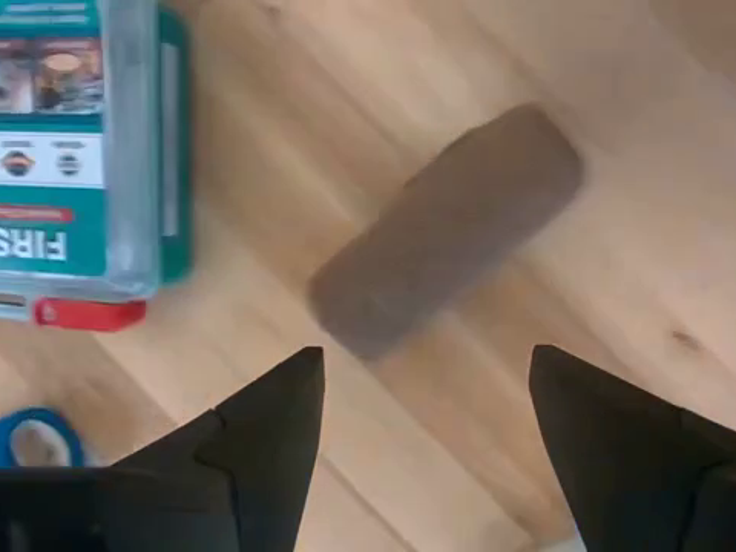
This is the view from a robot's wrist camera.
how much up/down does the arm need to go, in the gripper's frame, to face the brown bar at (448, 230) straight on
Use centimeters. Use a full sentence.
In the wrist camera image, the vertical offset of the brown bar at (448, 230) from the gripper's pointing line is 0.7 centimeters up.

How big is the sideways gap from the hand to the brown bar at (448, 230), and which way? Use centimeters. Use a full sentence.
To be in line with the brown bar at (448, 230), the fingertips should slide 1.4 centimeters to the right.

Estimate how far from the lens the brown bar at (448, 230) is. Use centimeters. Use a full sentence.
In camera coordinates, the brown bar at (448, 230) has a depth of 18.4 centimeters.

